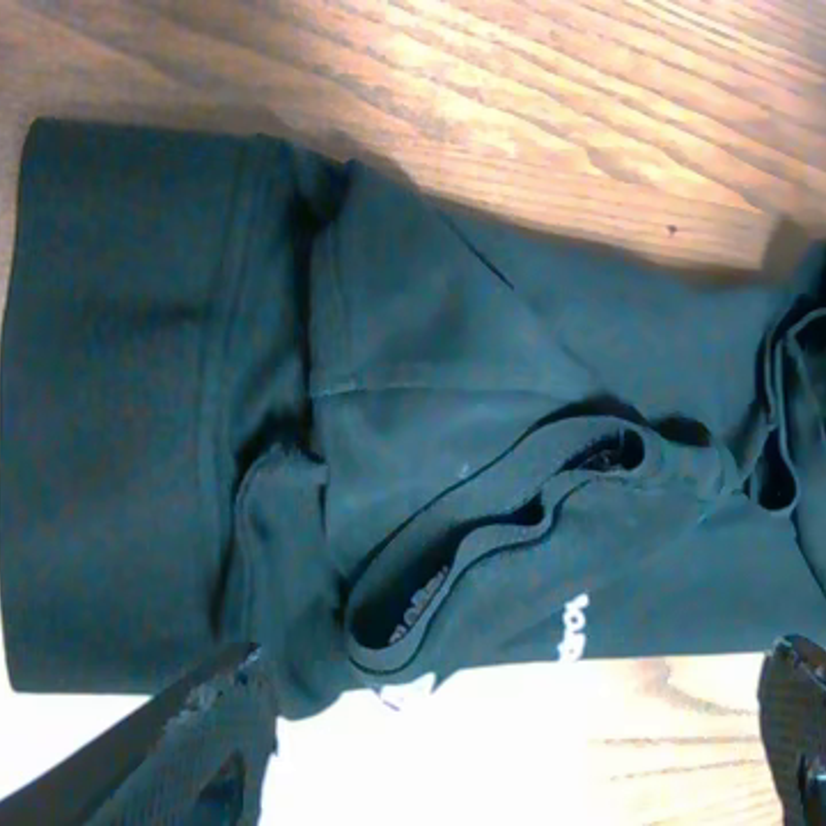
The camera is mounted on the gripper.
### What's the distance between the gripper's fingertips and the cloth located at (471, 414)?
Around 17.0cm

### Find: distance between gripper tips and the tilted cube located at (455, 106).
I don't see a tilted cube.

